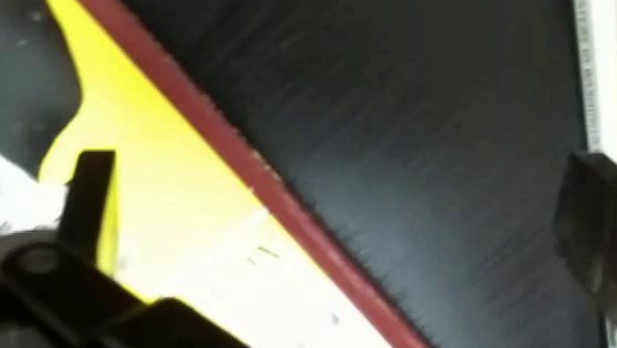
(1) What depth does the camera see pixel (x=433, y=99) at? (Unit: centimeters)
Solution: Estimated at 21.3 centimeters.
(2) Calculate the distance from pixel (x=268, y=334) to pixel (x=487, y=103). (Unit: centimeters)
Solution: Around 8.1 centimeters, point to point.
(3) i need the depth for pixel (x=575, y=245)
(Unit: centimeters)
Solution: About 16.4 centimeters from the camera.
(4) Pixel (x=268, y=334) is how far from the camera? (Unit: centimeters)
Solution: Estimated at 21.7 centimeters.
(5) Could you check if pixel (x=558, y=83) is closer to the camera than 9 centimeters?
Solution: No.
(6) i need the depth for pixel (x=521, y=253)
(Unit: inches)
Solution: It's roughly 8.9 inches from the lens.
